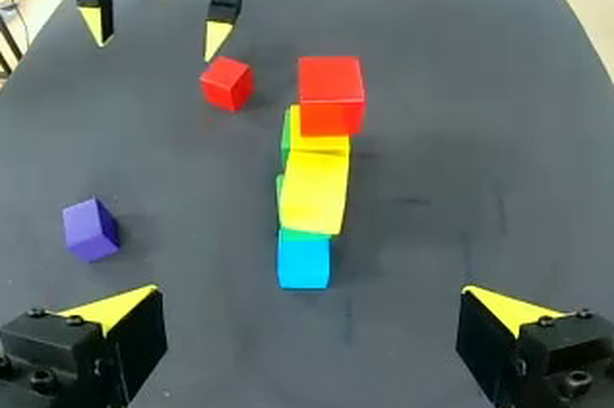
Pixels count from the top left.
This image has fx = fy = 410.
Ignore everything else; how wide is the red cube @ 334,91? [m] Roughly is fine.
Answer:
0.03 m
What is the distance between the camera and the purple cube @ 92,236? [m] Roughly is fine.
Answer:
0.23 m
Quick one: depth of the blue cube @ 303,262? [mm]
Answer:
234 mm
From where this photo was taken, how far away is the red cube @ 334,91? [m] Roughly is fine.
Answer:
0.19 m
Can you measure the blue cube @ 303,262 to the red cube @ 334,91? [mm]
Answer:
104 mm
